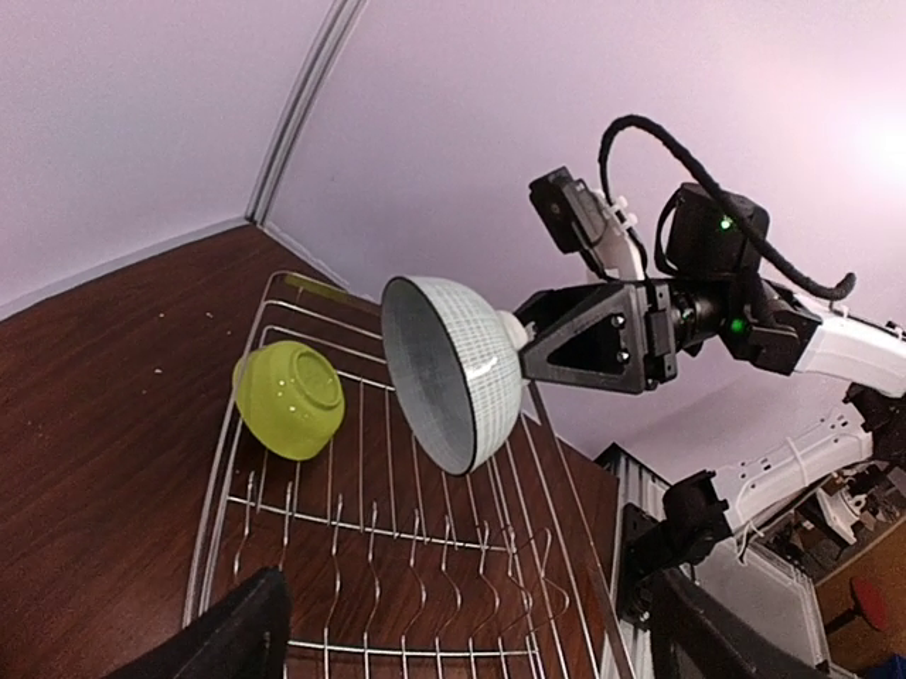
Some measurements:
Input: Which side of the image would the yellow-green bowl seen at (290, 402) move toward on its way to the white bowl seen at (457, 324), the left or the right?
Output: Right
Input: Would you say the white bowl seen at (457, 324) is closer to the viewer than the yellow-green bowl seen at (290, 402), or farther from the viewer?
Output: Closer
